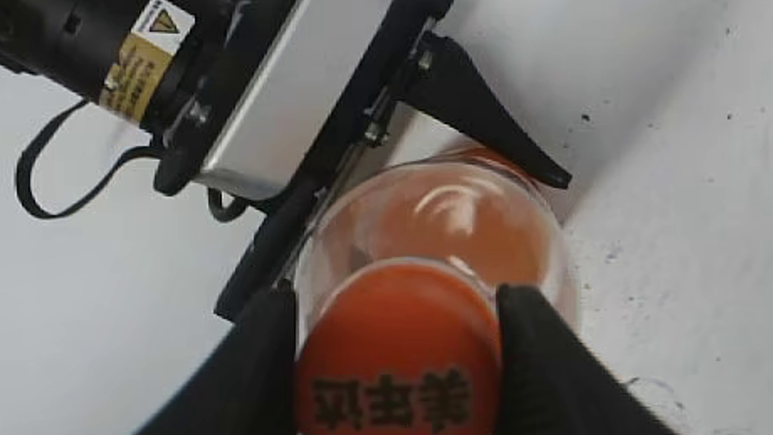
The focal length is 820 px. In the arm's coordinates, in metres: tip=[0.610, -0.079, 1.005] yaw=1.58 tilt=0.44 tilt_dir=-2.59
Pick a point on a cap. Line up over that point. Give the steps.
Cap: at (397, 378)
Where the gripper would land: (400, 354)
Error right in the image ≈ 0.003 m
Error up in the image ≈ 0.001 m
Image right, in the arm's axes = (cos(yaw), sin(yaw)) = (cos(1.58), sin(1.58)) = (-0.009, 1.000)
Image up, in the arm's axes = (-sin(yaw), cos(yaw)) = (-1.000, -0.009)
Move = error right * image right + error up * image up = 0.003 * (-0.009, 1.000) + 0.001 * (-1.000, -0.009) = (-0.001, 0.003) m
Goal = tip + move = (0.610, -0.079) + (-0.001, 0.003) = (0.609, -0.076) m
Distance to move = sqrt((-0.001)^2 + 0.003^2) = 0.003 m
Already lined up (within 0.02 m)? 0.003 < 0.02, so yes
